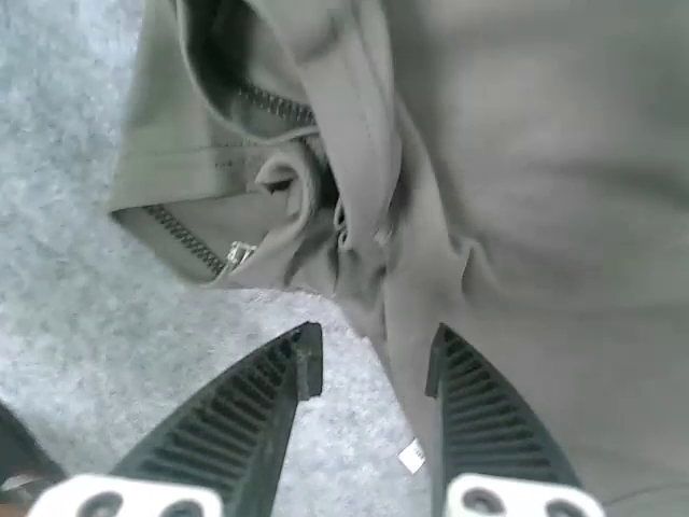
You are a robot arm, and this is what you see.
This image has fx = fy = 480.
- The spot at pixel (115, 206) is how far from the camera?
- 18.6 cm from the camera.
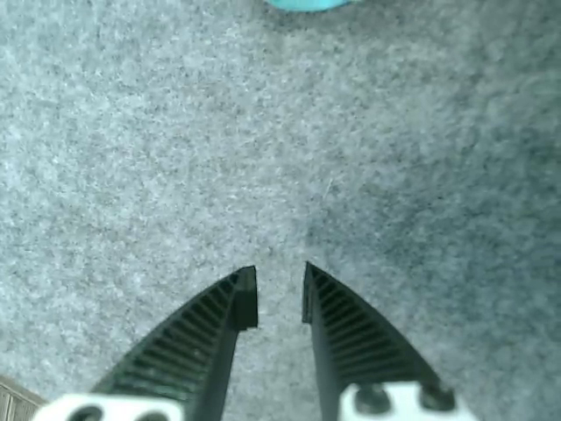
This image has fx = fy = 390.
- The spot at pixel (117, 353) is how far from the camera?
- 18.2 cm from the camera.
